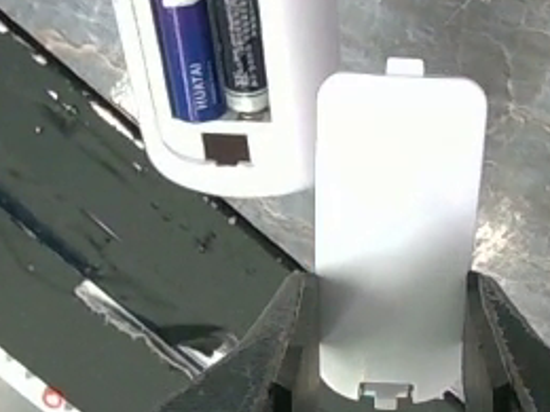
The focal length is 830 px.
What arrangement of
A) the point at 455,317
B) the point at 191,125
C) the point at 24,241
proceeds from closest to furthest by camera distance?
the point at 455,317 → the point at 191,125 → the point at 24,241

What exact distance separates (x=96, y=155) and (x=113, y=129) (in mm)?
13

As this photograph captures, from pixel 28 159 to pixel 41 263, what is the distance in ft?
0.141

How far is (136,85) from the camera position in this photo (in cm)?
17.5

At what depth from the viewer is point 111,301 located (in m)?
0.352

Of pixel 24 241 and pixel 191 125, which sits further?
pixel 24 241

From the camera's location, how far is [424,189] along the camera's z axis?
0.134m

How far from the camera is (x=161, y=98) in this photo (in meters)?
0.172

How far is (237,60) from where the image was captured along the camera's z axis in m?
0.164

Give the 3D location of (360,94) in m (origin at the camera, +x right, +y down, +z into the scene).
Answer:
(0.013, -0.017, 0.128)

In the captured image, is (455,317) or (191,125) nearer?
(455,317)

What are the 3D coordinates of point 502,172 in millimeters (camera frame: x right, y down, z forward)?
(83, -12, 295)

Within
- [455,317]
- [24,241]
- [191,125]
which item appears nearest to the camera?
[455,317]

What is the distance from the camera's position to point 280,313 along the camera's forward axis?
0.124 meters

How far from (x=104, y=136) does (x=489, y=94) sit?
0.150m

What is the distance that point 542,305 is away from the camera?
30.5 centimetres

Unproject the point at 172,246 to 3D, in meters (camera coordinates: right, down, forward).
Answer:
(-0.040, 0.016, 0.339)

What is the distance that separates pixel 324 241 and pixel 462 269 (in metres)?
0.024

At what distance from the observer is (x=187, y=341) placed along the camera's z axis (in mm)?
348

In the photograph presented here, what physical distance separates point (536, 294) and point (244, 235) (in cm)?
11.5

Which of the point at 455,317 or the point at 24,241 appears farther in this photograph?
the point at 24,241

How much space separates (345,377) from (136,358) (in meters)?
0.220

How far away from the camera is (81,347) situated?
1.189ft
